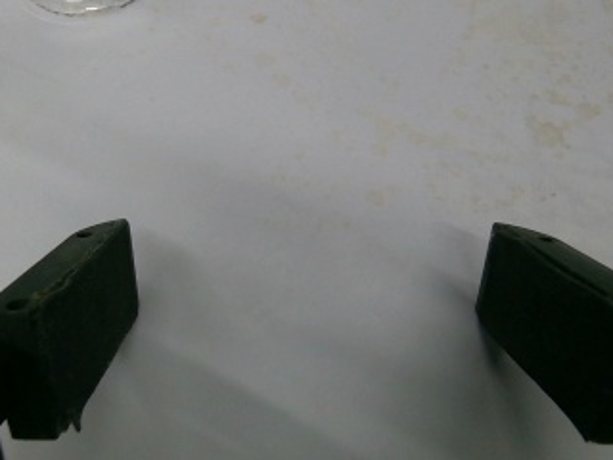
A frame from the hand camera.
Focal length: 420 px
(1) From where this photo was taken, how far away is the spot at pixel x=479, y=85?
Solution: roughly 14.1 centimeters
(2) From where this photo was taken, how far away is the table at pixel x=299, y=144?
Solution: roughly 12.5 centimeters
(3) From where this photo was taken, how far away is the spot at pixel x=320, y=131?
Solution: roughly 12.7 centimeters
(4) From where this photo was taken, how far away is the spot at pixel x=265, y=303?
Solution: roughly 10.2 centimeters
(5) From where this photo was taken, how far away is the spot at pixel x=242, y=154?
Solution: roughly 12.1 centimeters
(6) From where this photo was taken, how far away is the spot at pixel x=188, y=77?
Solution: roughly 13.3 centimeters
(7) How far off is the spot at pixel x=227, y=342 from whoever took this picture?
Solution: roughly 9.7 centimeters
